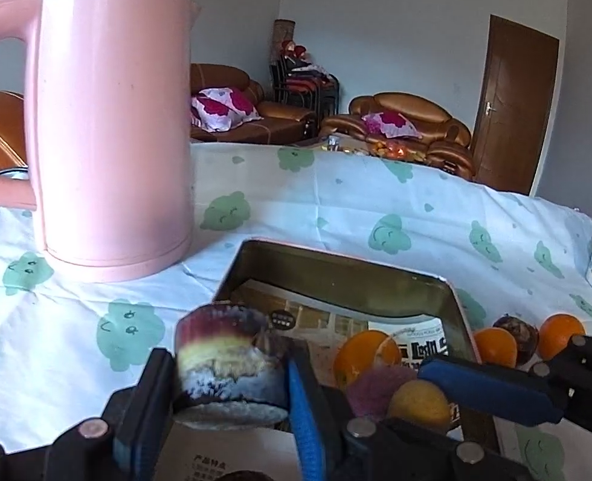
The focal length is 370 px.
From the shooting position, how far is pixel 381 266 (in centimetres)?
24.6

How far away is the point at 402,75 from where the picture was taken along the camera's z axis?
390.4 cm

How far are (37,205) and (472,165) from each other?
3.605 meters

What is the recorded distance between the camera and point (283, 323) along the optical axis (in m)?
0.242

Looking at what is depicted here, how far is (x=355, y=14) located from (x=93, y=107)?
4.572 m

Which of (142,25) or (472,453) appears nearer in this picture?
(472,453)

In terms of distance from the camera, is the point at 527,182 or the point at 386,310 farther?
the point at 527,182

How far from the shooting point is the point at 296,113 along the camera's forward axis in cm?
351.4

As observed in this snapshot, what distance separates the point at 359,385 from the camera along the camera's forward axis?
0.500ft

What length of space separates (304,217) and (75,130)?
0.243 meters

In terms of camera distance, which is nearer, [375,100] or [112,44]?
[112,44]

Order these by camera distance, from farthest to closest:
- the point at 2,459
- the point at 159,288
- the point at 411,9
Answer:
1. the point at 411,9
2. the point at 159,288
3. the point at 2,459

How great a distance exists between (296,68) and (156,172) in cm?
416.0

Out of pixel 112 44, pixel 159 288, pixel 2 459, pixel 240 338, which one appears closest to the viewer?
pixel 2 459

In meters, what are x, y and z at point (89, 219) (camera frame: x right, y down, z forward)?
(-0.146, -0.017, 0.234)

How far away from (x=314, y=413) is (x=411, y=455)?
0.027 m

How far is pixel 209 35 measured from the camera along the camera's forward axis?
319.6cm

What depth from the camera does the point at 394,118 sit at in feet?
11.270

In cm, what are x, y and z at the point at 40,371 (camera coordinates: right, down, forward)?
(-14.3, 7.4, 16.3)

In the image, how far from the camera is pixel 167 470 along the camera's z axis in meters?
0.134

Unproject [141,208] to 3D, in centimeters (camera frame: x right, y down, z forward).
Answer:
(-11.1, -2.5, 25.1)

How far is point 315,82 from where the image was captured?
150.83 inches

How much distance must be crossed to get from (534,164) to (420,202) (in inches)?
169.47
